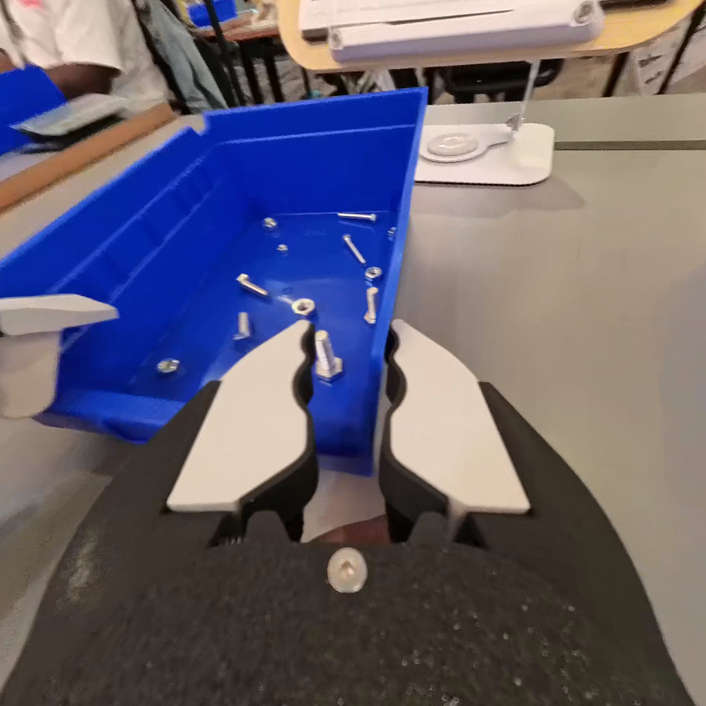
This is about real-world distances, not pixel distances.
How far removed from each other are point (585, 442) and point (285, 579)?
0.599 ft

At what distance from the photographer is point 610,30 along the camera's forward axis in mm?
229

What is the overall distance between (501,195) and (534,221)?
0.187 feet

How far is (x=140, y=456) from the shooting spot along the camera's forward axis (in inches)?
2.79

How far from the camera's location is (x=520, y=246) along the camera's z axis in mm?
279

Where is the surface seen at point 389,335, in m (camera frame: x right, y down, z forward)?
(0.013, -0.007, 0.119)

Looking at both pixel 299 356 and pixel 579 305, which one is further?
pixel 579 305

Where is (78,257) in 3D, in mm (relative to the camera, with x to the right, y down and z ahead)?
(-176, -62, 204)

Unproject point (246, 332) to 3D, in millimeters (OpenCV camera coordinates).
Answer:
(-82, -16, 244)

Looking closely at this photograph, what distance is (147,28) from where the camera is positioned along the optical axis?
100.6cm

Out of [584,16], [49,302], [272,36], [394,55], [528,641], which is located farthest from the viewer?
[272,36]

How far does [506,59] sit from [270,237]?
0.256 m

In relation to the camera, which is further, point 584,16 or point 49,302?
point 584,16

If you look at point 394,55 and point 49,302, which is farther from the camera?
point 394,55

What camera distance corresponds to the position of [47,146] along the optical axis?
1.885 ft

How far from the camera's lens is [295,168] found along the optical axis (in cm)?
31.8

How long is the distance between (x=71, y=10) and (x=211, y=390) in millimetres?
1282

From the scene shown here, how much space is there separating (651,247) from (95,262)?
0.412 m

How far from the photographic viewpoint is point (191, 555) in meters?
0.055

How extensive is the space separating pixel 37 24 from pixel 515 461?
4.729 ft

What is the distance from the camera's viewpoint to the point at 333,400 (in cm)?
20.7

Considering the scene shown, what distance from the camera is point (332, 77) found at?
1.845 m

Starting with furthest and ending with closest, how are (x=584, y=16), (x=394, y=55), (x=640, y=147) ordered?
(x=640, y=147) → (x=394, y=55) → (x=584, y=16)
